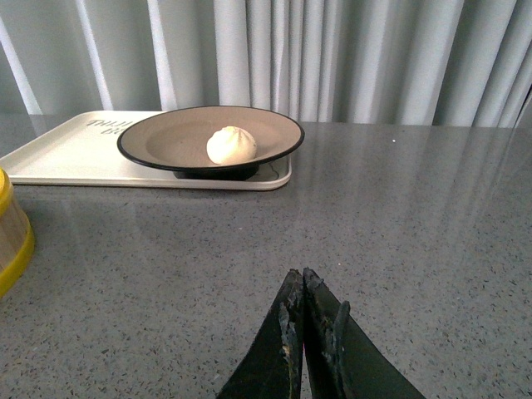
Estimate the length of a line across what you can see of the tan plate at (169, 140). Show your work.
Real size ~ 21.7 cm
Opposite edges: (117, 144), (303, 133)
Size in the image = sqrt((303 - 117)**2 + (144 - 133)**2) = 186 px
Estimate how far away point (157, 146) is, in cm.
41.2
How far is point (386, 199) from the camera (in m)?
0.376
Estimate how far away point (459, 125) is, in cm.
61.2
